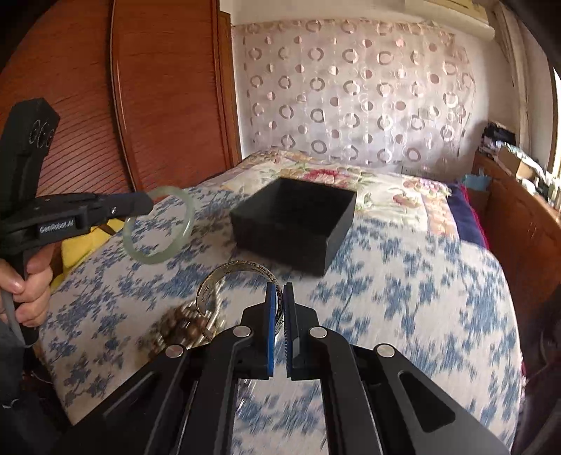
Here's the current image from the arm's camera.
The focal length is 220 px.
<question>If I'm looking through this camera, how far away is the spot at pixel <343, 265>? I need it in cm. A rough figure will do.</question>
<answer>26 cm</answer>
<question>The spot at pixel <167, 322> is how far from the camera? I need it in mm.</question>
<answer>186 mm</answer>
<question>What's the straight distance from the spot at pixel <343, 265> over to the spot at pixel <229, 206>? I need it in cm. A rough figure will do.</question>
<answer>24 cm</answer>
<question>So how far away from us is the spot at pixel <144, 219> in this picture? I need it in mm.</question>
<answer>382 mm</answer>
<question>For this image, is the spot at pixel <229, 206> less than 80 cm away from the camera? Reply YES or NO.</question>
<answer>YES</answer>
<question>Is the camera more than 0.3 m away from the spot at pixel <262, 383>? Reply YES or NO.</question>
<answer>NO</answer>
